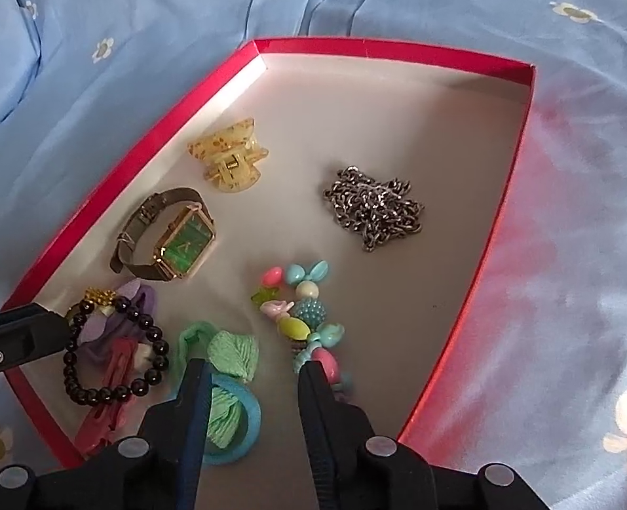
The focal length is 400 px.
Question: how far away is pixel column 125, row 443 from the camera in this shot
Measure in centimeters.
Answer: 7.1

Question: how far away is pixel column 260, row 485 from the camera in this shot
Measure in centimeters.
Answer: 12.7

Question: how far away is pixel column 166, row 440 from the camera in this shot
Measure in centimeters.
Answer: 7.7

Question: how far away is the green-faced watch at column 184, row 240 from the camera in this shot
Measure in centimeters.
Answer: 19.0

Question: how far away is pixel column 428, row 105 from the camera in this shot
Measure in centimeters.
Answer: 22.3

